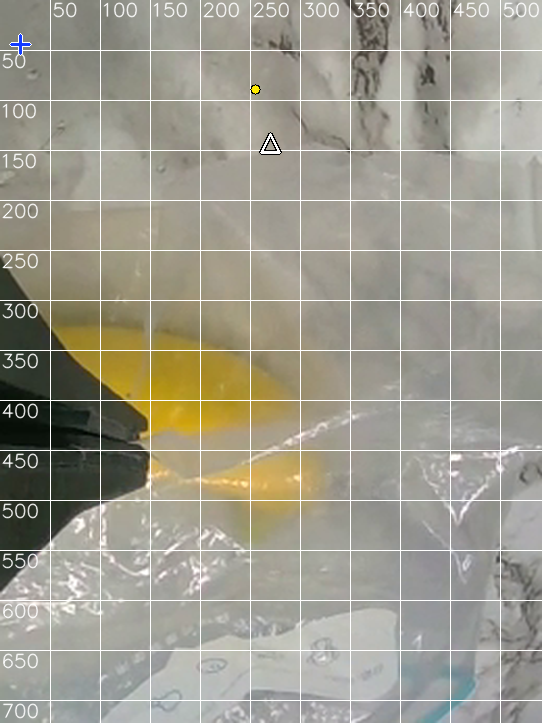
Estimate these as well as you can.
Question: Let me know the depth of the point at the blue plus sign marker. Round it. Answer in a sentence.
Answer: The depth at the point at the blue plus sign marker is 17 centimetres.

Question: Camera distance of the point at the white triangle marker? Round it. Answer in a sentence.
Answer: The depth at the point at the white triangle marker is 20 centimetres.

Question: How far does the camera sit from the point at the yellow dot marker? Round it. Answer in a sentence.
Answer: In camera coordinates, the point at the yellow dot marker has a depth of 19 centimetres.

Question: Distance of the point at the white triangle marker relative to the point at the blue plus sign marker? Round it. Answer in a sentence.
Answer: Between the point at the blue plus sign marker and the point at the white triangle marker, the distance is 6 centimetres.

